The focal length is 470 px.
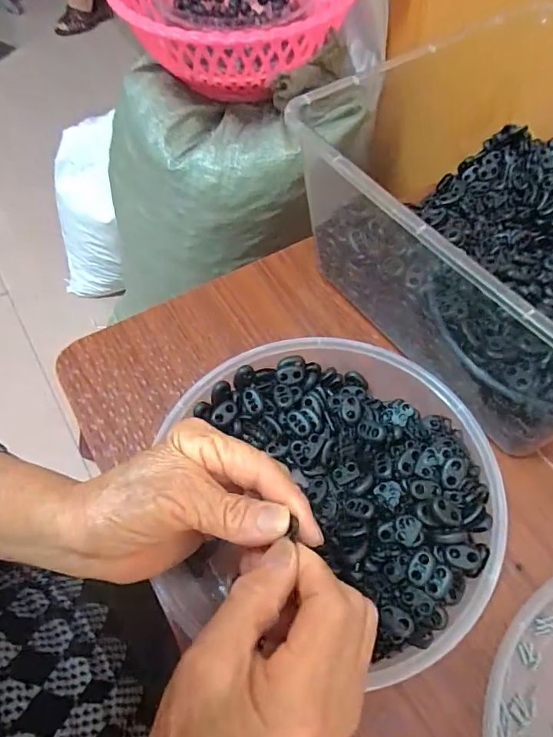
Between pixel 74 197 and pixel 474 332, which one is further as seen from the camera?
pixel 74 197

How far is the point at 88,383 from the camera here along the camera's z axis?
38.7cm

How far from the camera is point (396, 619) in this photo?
255 mm

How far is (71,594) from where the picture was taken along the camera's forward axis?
1.106 ft

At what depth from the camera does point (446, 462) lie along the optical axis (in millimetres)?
292

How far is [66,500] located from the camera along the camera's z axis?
23.2cm

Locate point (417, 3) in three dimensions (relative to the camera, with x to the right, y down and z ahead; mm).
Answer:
(209, -534, 724)

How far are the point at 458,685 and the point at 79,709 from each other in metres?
0.228

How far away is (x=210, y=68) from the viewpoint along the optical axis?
1.883ft

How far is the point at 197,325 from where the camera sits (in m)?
0.418

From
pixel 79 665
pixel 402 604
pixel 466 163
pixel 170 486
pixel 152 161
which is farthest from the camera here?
pixel 152 161

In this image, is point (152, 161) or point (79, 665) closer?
point (79, 665)

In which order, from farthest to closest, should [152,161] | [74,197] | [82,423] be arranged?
[74,197], [152,161], [82,423]

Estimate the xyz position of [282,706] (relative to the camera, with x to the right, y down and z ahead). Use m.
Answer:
(0.002, 0.118, 0.156)

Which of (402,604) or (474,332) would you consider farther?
(474,332)

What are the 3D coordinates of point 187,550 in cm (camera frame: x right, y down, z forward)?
(-4.8, 9.9, 25.1)

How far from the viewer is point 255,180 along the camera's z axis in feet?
2.003

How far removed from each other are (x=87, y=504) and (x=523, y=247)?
1.314 ft

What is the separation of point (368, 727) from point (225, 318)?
1.036ft

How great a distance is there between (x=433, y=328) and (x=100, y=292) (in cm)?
94.5

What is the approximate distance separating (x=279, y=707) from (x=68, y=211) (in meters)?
0.978

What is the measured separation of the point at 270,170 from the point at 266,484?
48.4cm

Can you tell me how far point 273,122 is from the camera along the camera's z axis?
24.45 inches
